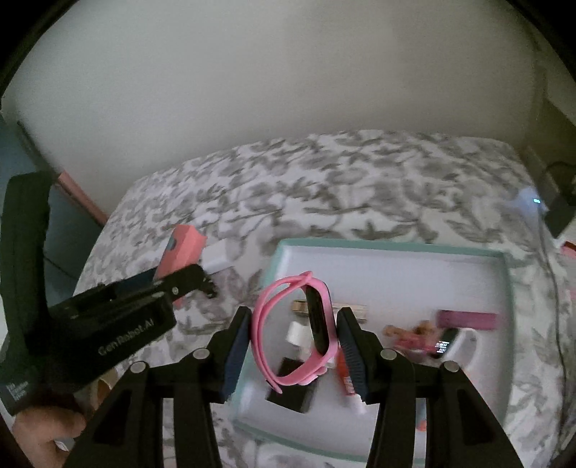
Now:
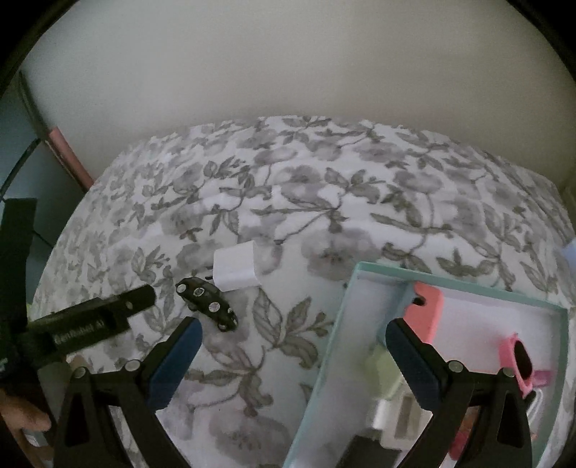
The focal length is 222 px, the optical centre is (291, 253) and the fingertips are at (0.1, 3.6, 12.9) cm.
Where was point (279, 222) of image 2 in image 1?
[242, 225]
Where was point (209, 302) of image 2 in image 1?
[202, 281]
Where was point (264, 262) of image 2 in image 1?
[235, 251]
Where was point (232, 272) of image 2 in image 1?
[213, 260]
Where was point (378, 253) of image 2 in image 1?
[306, 234]
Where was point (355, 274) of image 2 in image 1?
[281, 248]
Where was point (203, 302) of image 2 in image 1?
[196, 279]
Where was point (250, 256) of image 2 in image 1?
[223, 247]
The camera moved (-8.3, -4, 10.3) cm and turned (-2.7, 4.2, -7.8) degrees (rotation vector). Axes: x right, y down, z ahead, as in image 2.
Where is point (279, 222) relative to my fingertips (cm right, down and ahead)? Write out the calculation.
In image 1: (242, 225)
Lens distortion: small
With the camera's turn undone = (242, 225) rotated by (2.7, -4.2, 7.8) degrees = (229, 206)
Shift in x = 229 - 279 = -50 px
Pixels from centre = 229 - 291 = -62 px
Depth = (focal length * move right - pixels from centre * move ahead) / shift = (222 * (-8.3) - (-62) * 10.3) / (-50) = (-1842.6 - (-638.6)) / (-50) = -1204 / (-50) = 24.1 cm
Right of the camera = (x - centre x) * depth / focal length = (279 - 291) * 24.1 / 222 = -1.3 cm
Down from the camera = (y - centre y) * depth / focal length = (222 - 253) * 24.1 / 222 = -3.4 cm
Offset = (right, down, depth) - fingertips = (-1.3, -3.4, 24.1) - (0.1, 3.6, 12.9) = (-1.4, -7.0, 11.2) cm
Would closing now pinch that exact spot? no
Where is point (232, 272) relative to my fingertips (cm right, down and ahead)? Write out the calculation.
In image 1: (213, 260)
Lens distortion: too large to triangulate
Depth by eye: about 19.2 cm
Right of the camera: about -5.3 cm
Down from the camera: about 1.7 cm
Offset = (right, down, depth) - fingertips = (-5.3, 1.7, 19.2) - (0.1, 3.6, 12.9) = (-5.4, -1.9, 6.3) cm
Would closing now pinch that exact spot? no
